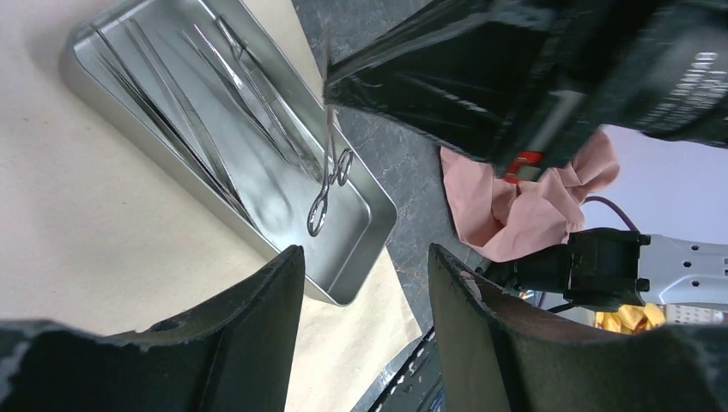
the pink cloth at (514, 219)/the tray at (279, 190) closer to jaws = tray
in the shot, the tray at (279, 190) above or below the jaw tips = above
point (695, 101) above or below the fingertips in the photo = above
